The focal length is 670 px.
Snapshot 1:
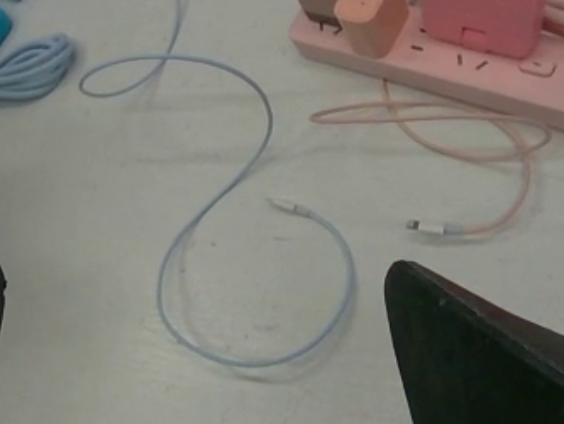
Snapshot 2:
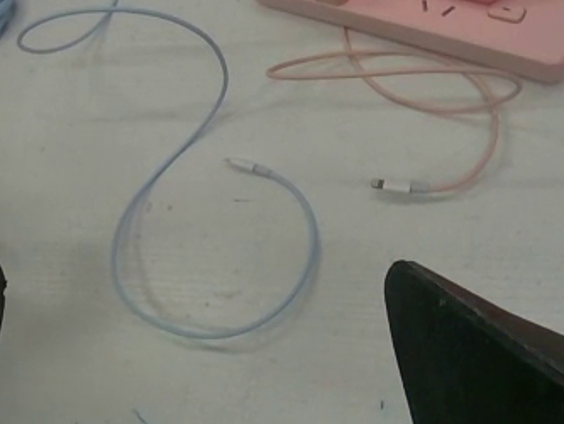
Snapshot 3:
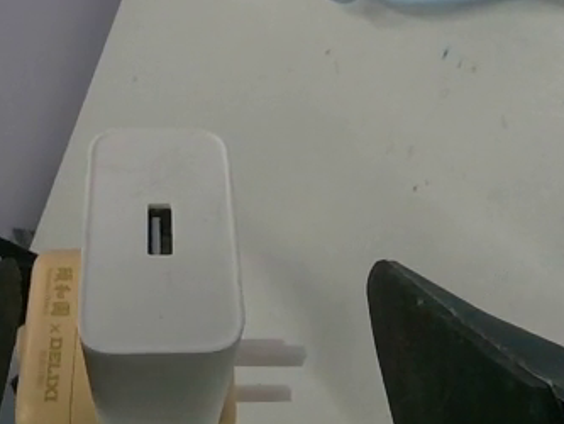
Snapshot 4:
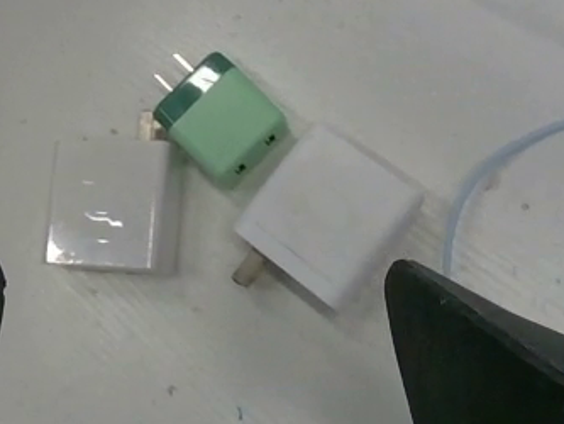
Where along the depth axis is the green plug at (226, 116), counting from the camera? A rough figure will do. 11 inches.
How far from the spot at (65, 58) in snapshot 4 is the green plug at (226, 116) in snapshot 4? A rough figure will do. 4 inches.
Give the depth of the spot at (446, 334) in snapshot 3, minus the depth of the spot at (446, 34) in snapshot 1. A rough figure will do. -12 inches.
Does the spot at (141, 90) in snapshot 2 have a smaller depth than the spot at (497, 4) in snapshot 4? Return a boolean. False
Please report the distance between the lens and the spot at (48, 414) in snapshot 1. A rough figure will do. 17 inches.
